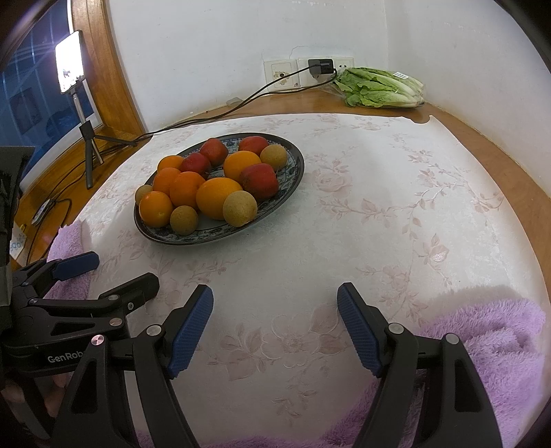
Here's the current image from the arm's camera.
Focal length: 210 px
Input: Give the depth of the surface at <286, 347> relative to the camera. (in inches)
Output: Around 4.2 inches.
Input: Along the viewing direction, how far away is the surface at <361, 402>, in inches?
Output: Around 3.1 inches.
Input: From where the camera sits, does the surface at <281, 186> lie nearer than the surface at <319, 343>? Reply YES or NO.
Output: NO.
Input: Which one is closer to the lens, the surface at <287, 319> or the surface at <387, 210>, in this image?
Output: The surface at <287, 319>.
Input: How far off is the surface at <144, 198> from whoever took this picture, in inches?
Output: Around 6.2 inches.
